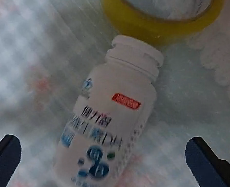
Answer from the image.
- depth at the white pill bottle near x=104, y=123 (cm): 12.8
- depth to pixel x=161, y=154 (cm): 16.8
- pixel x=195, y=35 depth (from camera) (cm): 16.4
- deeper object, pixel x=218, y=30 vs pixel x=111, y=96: pixel x=218, y=30
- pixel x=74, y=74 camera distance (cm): 16.2
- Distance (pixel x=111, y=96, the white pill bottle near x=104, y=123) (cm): 1.8
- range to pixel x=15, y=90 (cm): 16.1
